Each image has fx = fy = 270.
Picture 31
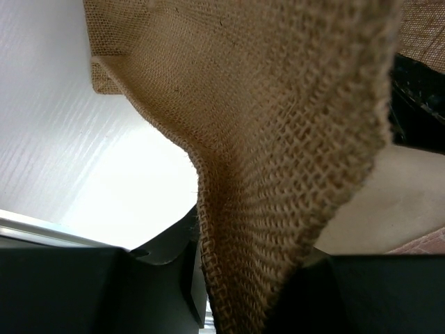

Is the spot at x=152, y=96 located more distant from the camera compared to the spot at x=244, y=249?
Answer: Yes
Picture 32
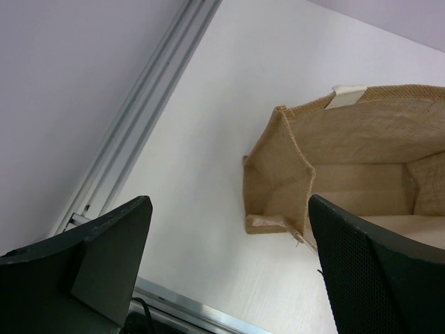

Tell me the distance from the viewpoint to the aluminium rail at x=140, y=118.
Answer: It's 556 millimeters away.
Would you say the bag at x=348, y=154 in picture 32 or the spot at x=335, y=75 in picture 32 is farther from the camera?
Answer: I think the spot at x=335, y=75 in picture 32.
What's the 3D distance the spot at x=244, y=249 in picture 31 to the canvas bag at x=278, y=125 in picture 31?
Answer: Just about 38 millimeters.
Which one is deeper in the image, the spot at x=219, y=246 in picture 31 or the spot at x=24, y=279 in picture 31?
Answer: It's the spot at x=219, y=246 in picture 31.
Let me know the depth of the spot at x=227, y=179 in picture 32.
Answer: That's 512 millimeters.
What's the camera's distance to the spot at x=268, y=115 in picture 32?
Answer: The camera is 556 millimeters from the spot at x=268, y=115 in picture 32.
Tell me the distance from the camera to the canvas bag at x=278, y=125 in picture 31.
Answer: 77 millimeters from the camera.
